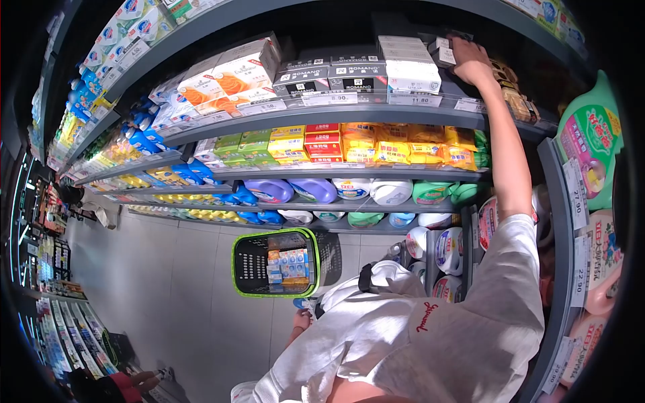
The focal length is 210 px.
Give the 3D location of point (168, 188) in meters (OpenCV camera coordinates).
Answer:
(-0.832, -0.067, 0.972)

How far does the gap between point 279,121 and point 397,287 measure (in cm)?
52.9

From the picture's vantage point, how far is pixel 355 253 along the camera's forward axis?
1.39m

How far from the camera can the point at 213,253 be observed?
1.60m

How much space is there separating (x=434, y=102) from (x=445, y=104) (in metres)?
0.04

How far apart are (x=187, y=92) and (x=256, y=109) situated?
0.520 ft

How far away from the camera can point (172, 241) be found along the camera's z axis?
1.70 m

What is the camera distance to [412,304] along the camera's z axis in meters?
0.25

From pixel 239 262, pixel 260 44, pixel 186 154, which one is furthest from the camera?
pixel 239 262

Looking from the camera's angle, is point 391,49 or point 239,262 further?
point 239,262

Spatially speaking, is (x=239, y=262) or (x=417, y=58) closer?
(x=417, y=58)

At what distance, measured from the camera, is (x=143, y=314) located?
4.573 ft

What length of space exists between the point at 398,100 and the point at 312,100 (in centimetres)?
16.0

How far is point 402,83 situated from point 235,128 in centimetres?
49.4

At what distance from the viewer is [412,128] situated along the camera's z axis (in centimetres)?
51.5

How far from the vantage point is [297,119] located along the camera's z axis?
503 millimetres

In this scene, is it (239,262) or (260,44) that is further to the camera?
(239,262)

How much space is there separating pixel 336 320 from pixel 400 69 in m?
0.49

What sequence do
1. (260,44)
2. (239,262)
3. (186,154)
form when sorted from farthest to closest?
(239,262) → (186,154) → (260,44)

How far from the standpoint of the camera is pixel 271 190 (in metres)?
0.93

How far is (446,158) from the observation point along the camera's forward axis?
0.49m

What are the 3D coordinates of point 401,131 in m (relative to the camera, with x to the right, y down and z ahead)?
(0.252, -0.196, 0.532)

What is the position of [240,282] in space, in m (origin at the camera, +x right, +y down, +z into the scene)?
(-0.433, 0.493, 1.104)
